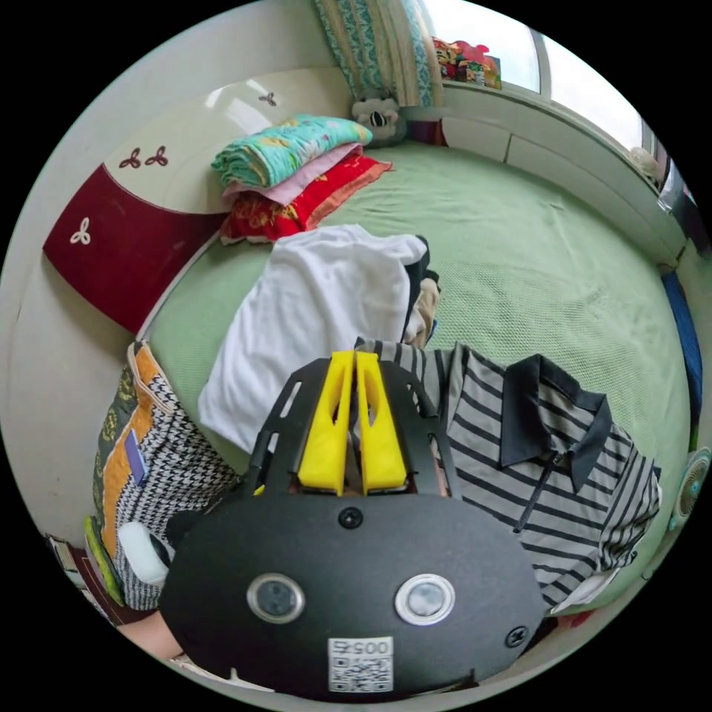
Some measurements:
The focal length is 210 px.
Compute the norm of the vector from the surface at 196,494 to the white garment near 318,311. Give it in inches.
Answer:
30.7 in.
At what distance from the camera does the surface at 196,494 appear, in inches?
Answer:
19.6 in.
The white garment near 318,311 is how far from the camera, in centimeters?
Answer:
26.3 cm.
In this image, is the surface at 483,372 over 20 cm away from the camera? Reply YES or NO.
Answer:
YES.
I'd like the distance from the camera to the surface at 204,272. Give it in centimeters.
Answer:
55.7 cm.
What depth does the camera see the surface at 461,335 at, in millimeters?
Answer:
348 mm.
